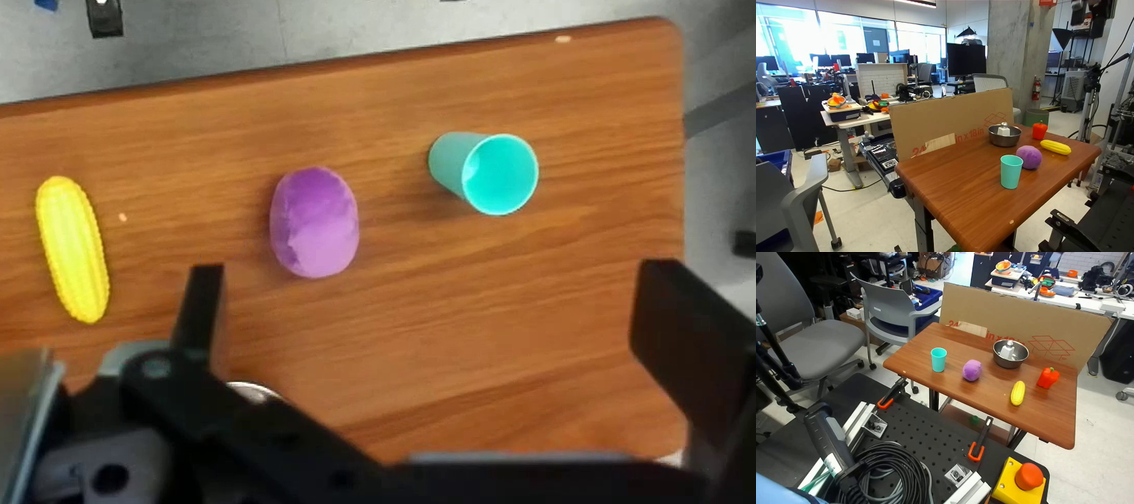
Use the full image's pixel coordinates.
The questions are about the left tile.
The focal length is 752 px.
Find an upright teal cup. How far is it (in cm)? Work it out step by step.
Location: (484, 173)
Edge pixels: (429, 173), (538, 176)
Size in the image = √((538 - 429)² + (176 - 173)²) = 109 px
Physical size ≈ 7.4 cm
Distance = focal length · physical size / size in the image = 752 · 7.4 / 109 = 51.1 cm
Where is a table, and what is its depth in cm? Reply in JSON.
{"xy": [515, 331], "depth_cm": 56.7}
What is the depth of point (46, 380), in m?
0.111
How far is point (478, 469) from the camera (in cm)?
9.8
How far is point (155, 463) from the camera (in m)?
0.113
